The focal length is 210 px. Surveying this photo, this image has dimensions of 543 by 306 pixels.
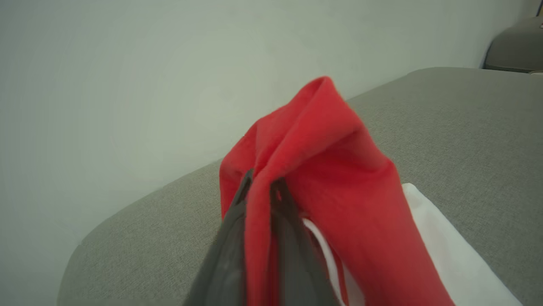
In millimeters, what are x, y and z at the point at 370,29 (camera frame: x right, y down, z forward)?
(218, -315, 454)

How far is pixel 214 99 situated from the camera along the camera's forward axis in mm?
373

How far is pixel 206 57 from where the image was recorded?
13.15 inches

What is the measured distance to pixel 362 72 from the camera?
1.649 feet

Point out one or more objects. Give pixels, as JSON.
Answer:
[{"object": "red garment", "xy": [331, 161]}, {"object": "grey seat", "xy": [466, 128]}]

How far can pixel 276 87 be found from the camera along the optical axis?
0.420m

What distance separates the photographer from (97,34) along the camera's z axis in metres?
0.254

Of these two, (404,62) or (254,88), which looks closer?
(254,88)

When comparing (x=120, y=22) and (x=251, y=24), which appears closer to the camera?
(x=120, y=22)

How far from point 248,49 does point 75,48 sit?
0.807ft

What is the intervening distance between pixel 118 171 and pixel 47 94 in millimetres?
145

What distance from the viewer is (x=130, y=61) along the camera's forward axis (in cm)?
28.6

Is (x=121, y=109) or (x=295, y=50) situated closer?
(x=121, y=109)

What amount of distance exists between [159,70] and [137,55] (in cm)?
3.3

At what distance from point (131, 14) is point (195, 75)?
4.37 inches

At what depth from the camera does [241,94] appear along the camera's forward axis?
39.4 cm

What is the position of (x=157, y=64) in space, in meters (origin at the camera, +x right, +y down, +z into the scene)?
(-0.175, -0.159, 0.305)

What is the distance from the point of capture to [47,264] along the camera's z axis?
14.15 inches
